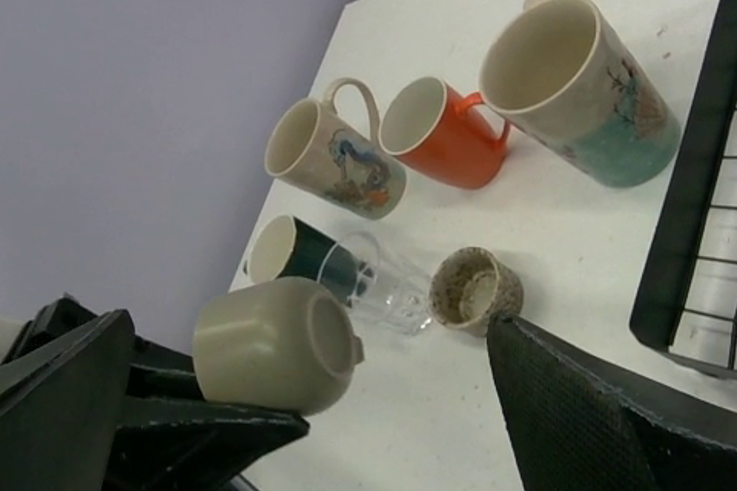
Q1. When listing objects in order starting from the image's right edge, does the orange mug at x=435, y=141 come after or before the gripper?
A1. before

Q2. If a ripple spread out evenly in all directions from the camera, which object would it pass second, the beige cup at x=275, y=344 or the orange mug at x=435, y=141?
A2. the orange mug

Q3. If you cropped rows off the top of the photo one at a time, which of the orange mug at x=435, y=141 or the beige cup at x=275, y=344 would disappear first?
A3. the orange mug

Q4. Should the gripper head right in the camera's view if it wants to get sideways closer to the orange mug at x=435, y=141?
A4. yes

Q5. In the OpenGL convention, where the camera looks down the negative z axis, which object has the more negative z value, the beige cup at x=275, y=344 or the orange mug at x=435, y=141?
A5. the orange mug

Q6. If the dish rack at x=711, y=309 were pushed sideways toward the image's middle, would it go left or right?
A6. left

